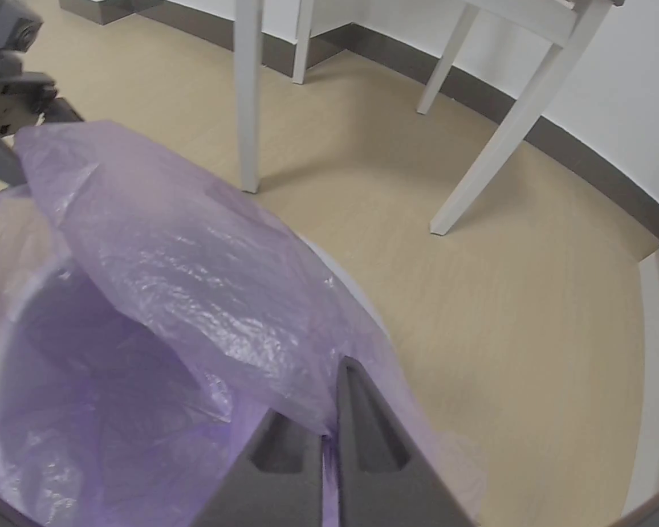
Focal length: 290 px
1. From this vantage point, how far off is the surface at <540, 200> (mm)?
approx. 604 mm
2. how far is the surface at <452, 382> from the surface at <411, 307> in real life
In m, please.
approx. 0.12 m
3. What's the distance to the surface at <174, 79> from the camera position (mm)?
approx. 583 mm
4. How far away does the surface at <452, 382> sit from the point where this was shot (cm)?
approx. 39 cm
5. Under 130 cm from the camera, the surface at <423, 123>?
yes
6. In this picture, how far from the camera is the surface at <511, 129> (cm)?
approx. 30 cm
